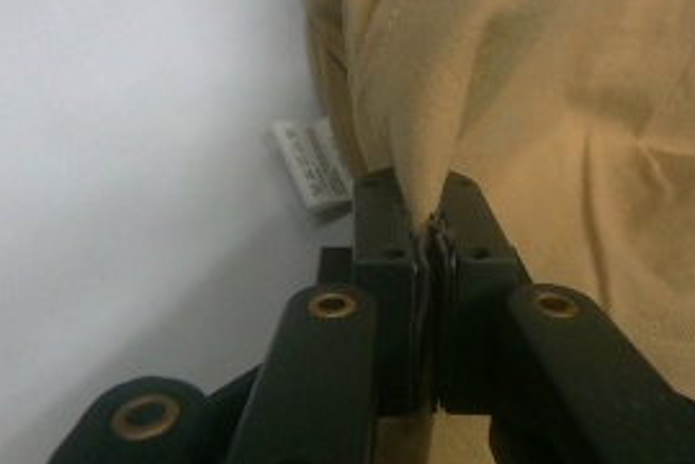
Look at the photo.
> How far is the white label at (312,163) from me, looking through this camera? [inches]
Approximately 5.9 in.
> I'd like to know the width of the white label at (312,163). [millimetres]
The white label at (312,163): about 15 mm.
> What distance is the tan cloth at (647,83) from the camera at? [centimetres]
The tan cloth at (647,83) sits about 18.3 cm away.
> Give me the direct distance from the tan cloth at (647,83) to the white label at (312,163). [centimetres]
My estimate is 11.5 cm.
